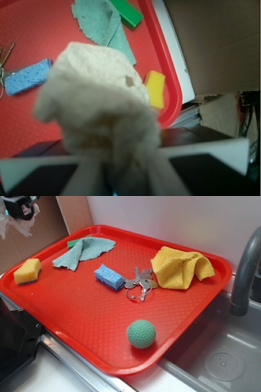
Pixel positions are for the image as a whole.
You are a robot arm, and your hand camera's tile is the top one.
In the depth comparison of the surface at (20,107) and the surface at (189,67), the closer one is the surface at (20,107).
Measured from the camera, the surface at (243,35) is 16.7 centimeters away.
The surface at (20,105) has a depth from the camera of 19.8 centimeters.
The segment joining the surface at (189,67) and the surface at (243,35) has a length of 11.5 centimeters.
